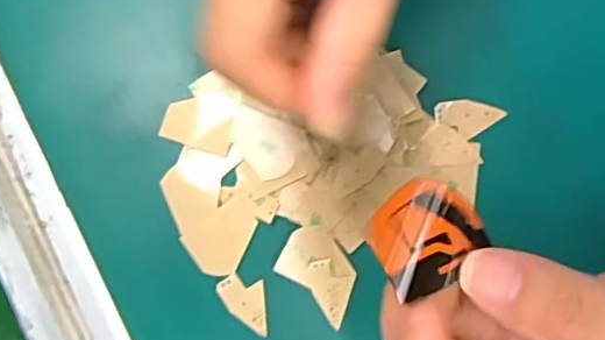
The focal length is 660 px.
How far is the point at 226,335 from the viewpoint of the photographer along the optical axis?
0.845ft

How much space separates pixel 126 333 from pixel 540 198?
0.172 meters

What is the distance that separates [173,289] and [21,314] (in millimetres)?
64

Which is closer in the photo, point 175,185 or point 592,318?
point 592,318

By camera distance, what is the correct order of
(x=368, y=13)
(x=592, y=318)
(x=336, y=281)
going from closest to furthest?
(x=592, y=318) < (x=368, y=13) < (x=336, y=281)

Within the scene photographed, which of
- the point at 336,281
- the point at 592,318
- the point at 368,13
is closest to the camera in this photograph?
the point at 592,318

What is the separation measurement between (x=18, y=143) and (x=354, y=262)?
147 mm

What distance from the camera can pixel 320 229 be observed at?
0.257 m

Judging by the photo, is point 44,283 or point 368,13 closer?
point 368,13

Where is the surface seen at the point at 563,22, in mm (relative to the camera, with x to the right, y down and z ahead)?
(104, -58, 270)

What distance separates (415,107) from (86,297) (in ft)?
0.497

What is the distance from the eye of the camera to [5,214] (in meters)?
0.266

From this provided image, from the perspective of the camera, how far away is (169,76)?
0.889ft

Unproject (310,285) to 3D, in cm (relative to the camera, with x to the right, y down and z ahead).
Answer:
(0.3, 4.5, 25.8)

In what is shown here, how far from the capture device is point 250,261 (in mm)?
260

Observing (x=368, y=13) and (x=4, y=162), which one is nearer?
(x=368, y=13)

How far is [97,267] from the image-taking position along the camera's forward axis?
263mm

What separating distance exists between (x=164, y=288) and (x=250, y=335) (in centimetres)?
3.9

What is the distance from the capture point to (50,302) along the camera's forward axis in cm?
26.1

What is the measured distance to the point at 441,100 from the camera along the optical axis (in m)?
0.266

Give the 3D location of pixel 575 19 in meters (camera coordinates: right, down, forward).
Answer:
(0.108, -0.060, 0.270)

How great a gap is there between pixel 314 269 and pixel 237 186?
0.044 metres

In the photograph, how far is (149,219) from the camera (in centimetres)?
26.5
